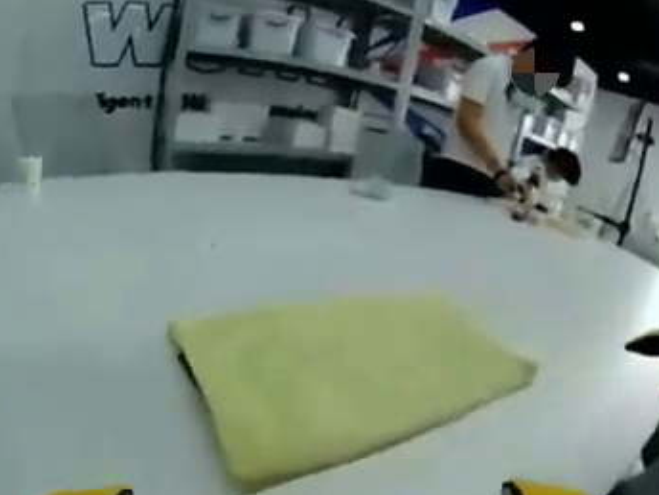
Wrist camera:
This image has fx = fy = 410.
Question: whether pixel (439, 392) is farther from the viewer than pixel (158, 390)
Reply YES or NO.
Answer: YES

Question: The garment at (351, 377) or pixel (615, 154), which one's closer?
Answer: The garment at (351, 377)

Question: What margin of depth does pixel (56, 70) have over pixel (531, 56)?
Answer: 37.7 cm

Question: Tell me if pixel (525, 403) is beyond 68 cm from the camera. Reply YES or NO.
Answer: NO

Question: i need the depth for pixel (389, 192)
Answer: 121.0 cm

